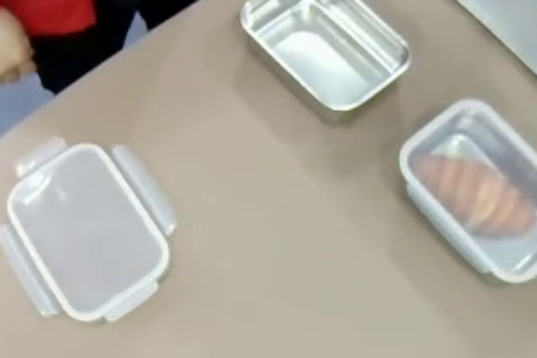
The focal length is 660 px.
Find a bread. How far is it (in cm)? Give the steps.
Location: (472, 188)
Opposite edges: (427, 153), (522, 235)
Apparent size = √((522 - 427)² + (235 - 153)²) = 125 px
Actual size ≈ 14.0 cm
Distance = focal length · actual size / apparent size = 660 · 14.0 / 125 = 73.9 cm
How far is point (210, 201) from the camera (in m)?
0.700
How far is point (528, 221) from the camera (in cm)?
70.4
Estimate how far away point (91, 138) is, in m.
0.711
